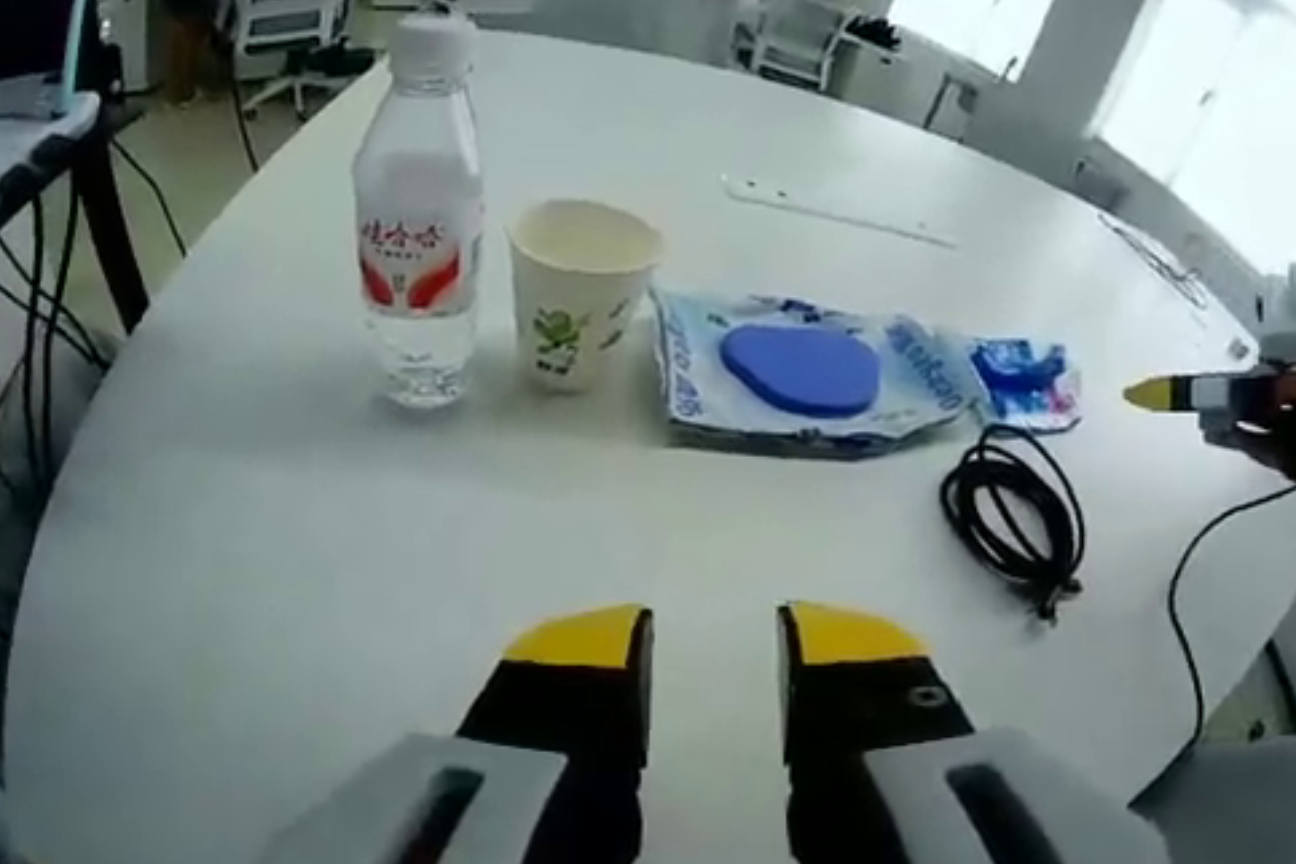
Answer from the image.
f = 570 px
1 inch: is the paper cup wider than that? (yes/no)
Yes
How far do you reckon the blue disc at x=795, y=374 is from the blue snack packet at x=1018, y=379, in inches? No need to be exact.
8
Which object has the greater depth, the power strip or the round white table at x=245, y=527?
power strip
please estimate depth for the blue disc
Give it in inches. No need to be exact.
13
